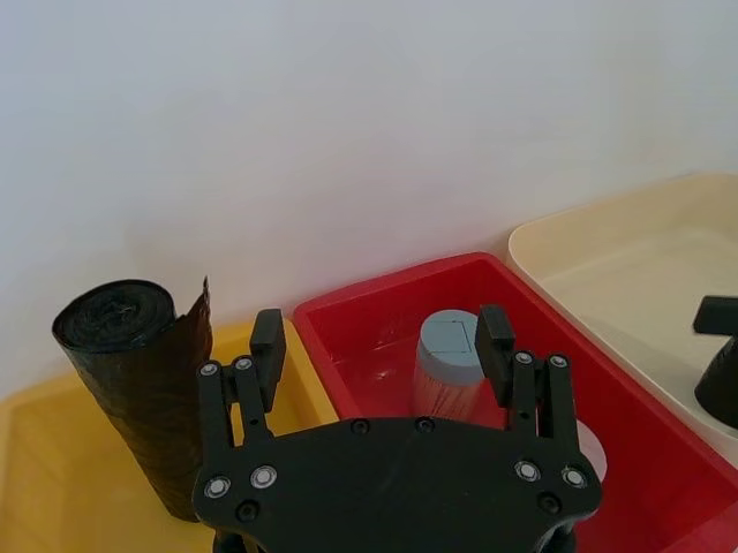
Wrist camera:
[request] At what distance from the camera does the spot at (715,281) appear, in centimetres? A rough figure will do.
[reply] 48
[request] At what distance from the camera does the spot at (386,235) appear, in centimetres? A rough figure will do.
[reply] 36
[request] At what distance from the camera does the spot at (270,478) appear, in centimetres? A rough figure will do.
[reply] 10
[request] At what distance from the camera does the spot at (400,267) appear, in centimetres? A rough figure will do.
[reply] 38
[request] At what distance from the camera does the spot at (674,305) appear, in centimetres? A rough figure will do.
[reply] 45
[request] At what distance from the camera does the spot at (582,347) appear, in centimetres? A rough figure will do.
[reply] 31
